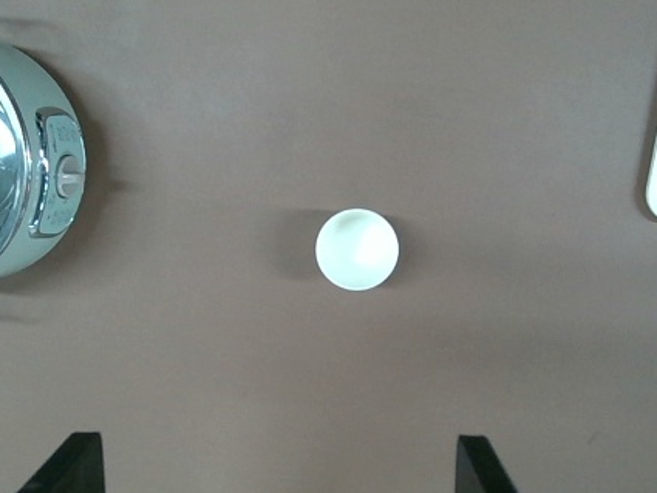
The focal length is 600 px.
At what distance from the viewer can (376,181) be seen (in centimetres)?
63.9

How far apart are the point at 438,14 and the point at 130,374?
0.512 m

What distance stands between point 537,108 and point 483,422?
0.348 metres

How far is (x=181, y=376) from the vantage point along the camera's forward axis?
0.670 metres

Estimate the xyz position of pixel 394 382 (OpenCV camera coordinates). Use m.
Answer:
(0.074, 0.151, 0.670)

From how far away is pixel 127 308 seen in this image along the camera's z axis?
2.161 ft

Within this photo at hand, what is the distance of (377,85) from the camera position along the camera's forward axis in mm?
624

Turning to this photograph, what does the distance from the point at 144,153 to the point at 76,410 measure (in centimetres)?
30.2

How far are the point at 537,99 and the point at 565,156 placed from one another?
6.7 cm

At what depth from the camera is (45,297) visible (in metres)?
0.657

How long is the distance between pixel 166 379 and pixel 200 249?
6.04 inches

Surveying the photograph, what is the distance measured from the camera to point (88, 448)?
0.145 m

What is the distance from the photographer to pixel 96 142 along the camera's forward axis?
2.075 feet

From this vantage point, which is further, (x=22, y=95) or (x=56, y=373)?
(x=56, y=373)

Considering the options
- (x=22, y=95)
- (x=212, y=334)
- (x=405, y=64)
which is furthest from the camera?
(x=212, y=334)

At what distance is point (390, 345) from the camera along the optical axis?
66.4cm

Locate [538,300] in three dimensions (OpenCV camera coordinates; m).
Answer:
(0.228, 0.059, 0.656)

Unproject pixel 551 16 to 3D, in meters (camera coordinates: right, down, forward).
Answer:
(0.228, -0.236, 0.613)

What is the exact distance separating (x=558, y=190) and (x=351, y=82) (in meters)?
0.248

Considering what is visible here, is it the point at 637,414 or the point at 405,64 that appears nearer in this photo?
the point at 405,64

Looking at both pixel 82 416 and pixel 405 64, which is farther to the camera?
pixel 82 416

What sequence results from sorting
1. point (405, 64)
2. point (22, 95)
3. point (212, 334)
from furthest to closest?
1. point (212, 334)
2. point (405, 64)
3. point (22, 95)

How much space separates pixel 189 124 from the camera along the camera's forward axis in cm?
63.0
